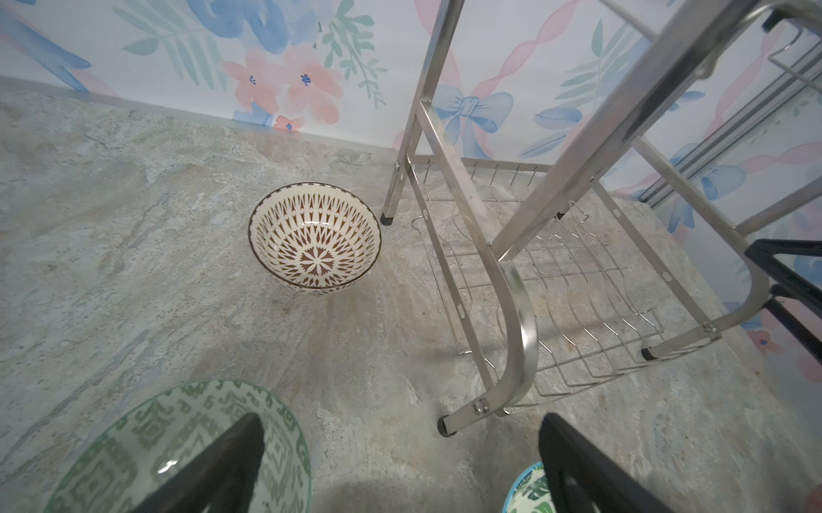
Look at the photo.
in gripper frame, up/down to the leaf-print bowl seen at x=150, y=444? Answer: 8.4 cm down
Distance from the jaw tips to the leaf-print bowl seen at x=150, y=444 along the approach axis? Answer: 5.1 cm
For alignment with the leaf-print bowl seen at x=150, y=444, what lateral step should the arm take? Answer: 15.4 cm left
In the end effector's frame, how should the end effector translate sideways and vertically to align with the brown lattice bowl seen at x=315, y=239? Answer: 9.1 cm left, 2.8 cm down
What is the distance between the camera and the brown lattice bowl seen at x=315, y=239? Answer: 30.5 cm
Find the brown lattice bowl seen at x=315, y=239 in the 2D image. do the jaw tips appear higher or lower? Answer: lower
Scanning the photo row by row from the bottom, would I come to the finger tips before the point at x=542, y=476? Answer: no
